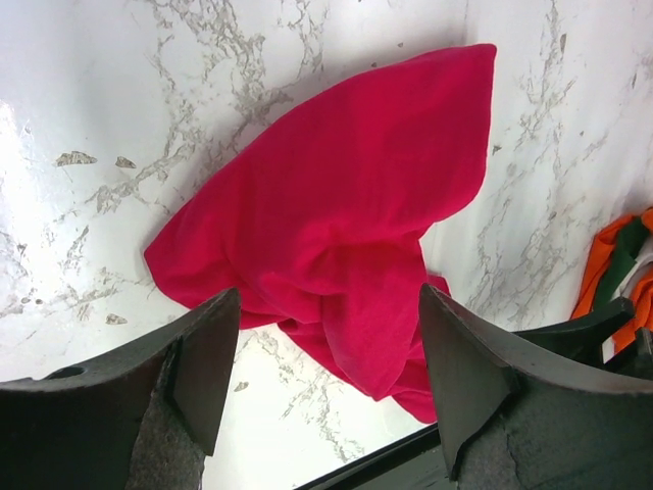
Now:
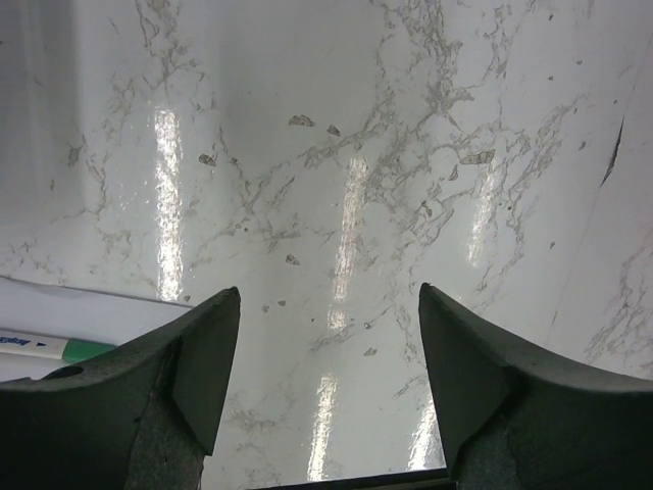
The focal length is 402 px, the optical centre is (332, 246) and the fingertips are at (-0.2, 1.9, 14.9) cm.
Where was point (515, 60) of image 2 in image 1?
[331, 50]
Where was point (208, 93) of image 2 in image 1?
out of view
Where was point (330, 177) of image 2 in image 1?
[136, 217]
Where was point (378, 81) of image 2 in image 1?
[167, 94]
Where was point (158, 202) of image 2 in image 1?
out of view
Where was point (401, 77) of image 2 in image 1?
[197, 86]
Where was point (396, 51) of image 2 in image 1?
[182, 55]
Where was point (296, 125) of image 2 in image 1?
[69, 164]
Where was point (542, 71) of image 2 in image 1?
[363, 59]
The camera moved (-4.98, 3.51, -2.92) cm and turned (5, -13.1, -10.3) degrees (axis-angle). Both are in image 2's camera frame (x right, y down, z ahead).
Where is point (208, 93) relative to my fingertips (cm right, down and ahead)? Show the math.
Same point in image 1: out of view, so can't triangulate
Estimated depth ≈ 22.8 cm
Right of the camera = (x - centre x) × depth / focal length = (208 - 332) × 22.8 / 402 = -7.0 cm
Down from the camera = (y - centre y) × depth / focal length = (93 - 246) × 22.8 / 402 = -8.7 cm
From the fingertips = (right, down, depth) - fingertips = (-7.0, -8.7, 22.8) - (-0.2, 1.9, 14.9) = (-6.8, -10.6, 7.9) cm
Would closing now pinch that exact spot? no
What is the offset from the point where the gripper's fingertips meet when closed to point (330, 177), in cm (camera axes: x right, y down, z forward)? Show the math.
Same point in image 1: (136, 217)
Lens distortion: small
With the camera's turn undone = (136, 217) rotated by (-5, 13.1, 10.3) degrees = (245, 229)
Shift in x = 245 - 330 = -85 px
Pixels from centre = 245 - 332 = -87 px
Depth = (focal length × move right - pixels from centre × move ahead) / shift = (402 × (-4.98) - (-87) × (-2.92)) / (-85) = (-2001.96 - 254.04) / (-85) = -2256 / (-85) = 26.5 cm
Right of the camera = (x - centre x) × depth / focal length = (330 - 332) × 26.5 / 402 = -0.1 cm
Down from the camera = (y - centre y) × depth / focal length = (177 - 246) × 26.5 / 402 = -4.5 cm
From the fingertips = (right, down, depth) - fingertips = (-0.1, -4.5, 26.5) - (-0.2, 1.9, 14.9) = (0.1, -6.4, 11.6) cm
Would closing now pinch that exact spot? no
